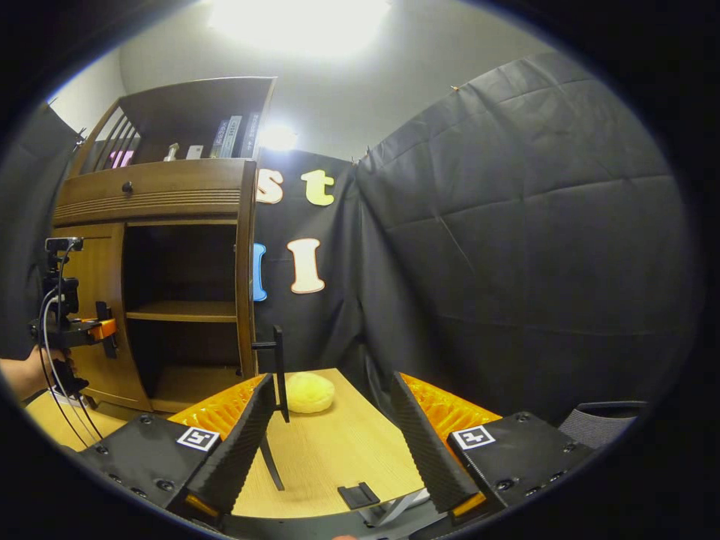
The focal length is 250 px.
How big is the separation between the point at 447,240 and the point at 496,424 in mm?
741

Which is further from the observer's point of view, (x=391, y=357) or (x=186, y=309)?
(x=391, y=357)

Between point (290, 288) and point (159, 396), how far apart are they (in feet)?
3.01

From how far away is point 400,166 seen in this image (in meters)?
1.03

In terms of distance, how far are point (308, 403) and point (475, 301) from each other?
597 mm

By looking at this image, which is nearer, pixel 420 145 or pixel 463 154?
pixel 463 154

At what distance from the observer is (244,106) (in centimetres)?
57.5

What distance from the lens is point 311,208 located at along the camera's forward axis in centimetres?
135.6

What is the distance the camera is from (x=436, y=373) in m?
0.80

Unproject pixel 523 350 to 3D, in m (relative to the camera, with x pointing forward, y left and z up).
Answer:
(0.477, -0.419, -0.223)

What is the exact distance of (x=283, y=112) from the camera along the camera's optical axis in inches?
47.32

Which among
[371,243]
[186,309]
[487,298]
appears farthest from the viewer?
[371,243]

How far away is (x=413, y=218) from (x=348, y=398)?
79.8cm

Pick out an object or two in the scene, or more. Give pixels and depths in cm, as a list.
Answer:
- tabletop [331,457]: 40.1 cm

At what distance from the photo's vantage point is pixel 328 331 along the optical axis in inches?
53.77

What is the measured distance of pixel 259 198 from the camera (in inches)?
47.36

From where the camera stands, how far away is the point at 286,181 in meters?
1.29

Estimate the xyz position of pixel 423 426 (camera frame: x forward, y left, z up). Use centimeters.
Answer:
(8.1, -3.0, -7.5)
